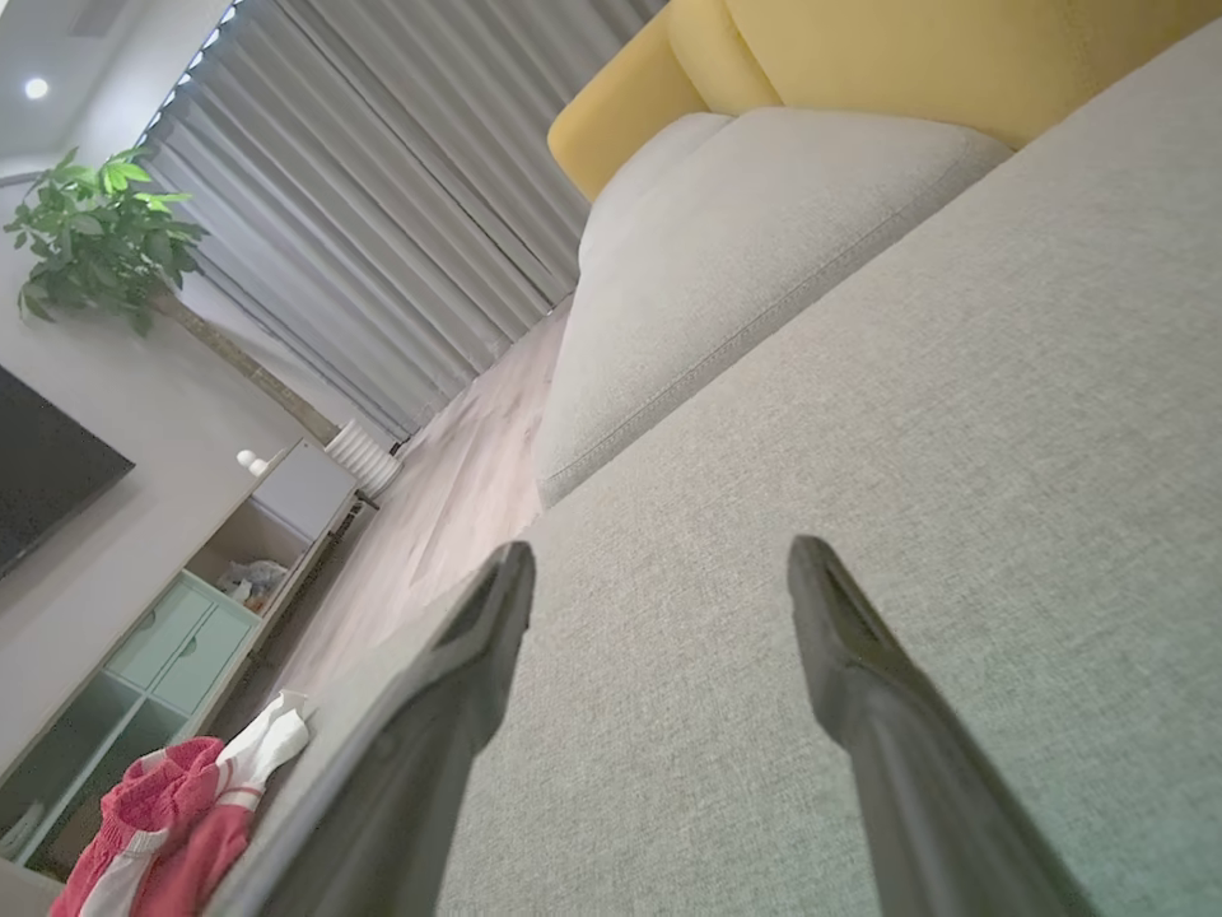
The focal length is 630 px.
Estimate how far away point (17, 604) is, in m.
1.980
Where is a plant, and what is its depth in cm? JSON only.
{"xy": [98, 236], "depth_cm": 247.0}
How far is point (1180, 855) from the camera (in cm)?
12.5
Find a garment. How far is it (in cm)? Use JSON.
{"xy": [180, 814], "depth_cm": 41.5}
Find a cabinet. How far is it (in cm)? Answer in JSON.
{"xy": [155, 651], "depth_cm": 192.8}
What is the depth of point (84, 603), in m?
2.145
